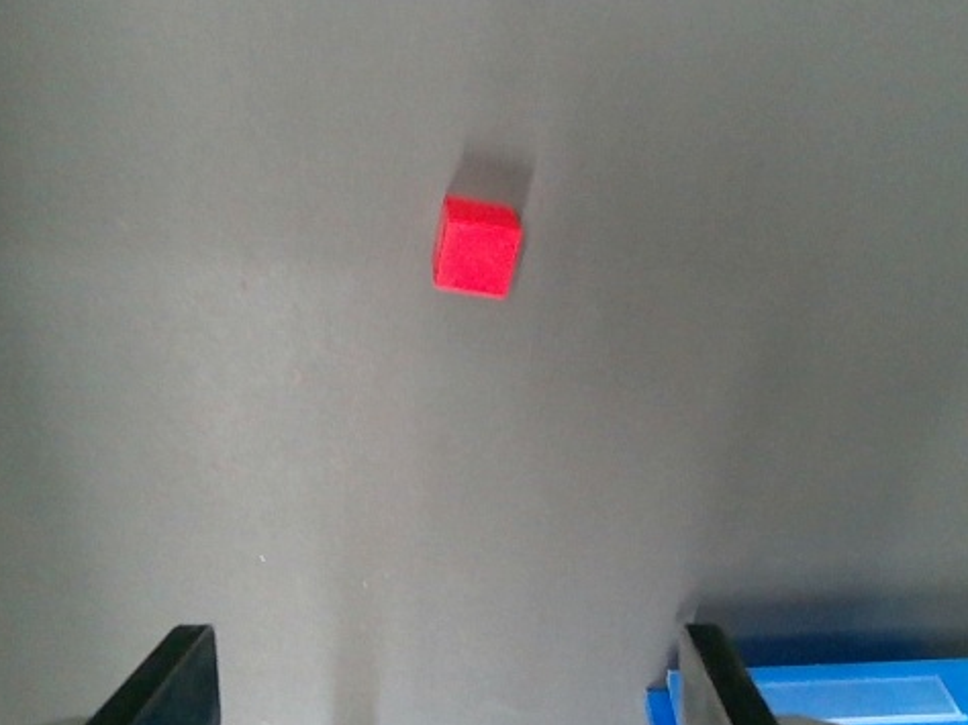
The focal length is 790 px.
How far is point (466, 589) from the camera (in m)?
0.542
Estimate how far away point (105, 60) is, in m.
0.342
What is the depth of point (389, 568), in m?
0.525
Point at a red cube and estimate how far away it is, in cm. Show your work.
Position in the image: (476, 244)
Opposite edges: (468, 292), (486, 202)
Span in the image = √((486 - 468)² + (292 - 202)²) = 92 px
Actual span ≈ 4.4 cm
Distance from the camera = focal length × actual span / span in the image = 790 × 4.4 / 92 = 37.8 cm
